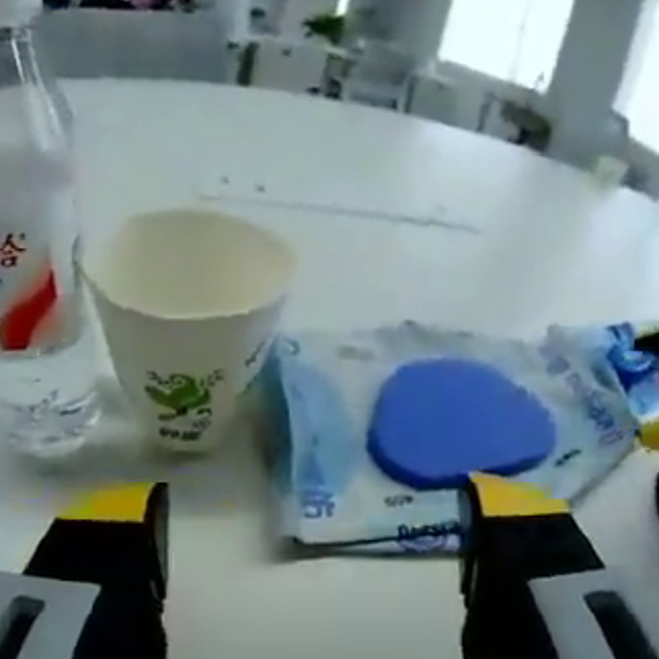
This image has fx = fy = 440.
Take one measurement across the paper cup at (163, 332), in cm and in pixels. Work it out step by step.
Real size ≈ 8.2 cm
Opposite edges: (129, 401), (223, 213)
Size in the image = √((223 - 129)² + (401 - 213)²) = 210 px
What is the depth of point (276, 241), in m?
0.17
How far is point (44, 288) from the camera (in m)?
0.11
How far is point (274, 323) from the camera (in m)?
0.14
